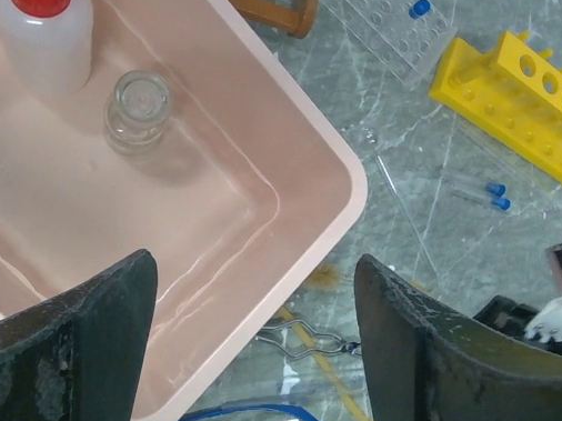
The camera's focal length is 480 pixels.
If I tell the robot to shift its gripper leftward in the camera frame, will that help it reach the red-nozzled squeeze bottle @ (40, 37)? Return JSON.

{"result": "yes"}

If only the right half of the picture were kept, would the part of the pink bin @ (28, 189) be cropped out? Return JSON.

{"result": "yes"}

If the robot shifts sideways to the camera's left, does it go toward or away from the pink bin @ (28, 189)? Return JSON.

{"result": "toward"}

